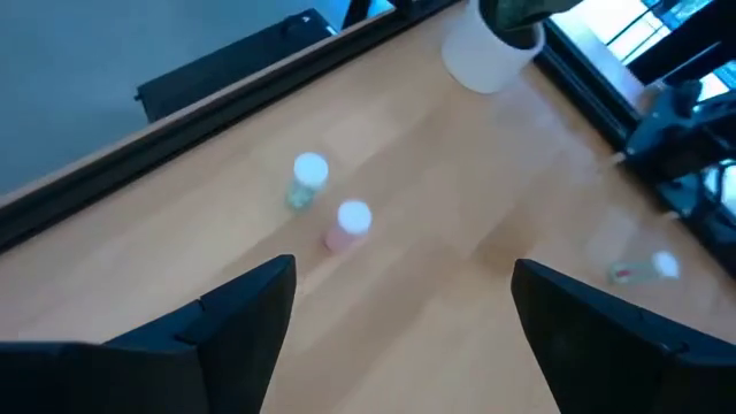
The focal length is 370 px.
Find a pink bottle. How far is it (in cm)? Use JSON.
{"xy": [351, 228], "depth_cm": 27.5}
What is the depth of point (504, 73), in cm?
43.6
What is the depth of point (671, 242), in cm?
49.1
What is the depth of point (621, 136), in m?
0.505
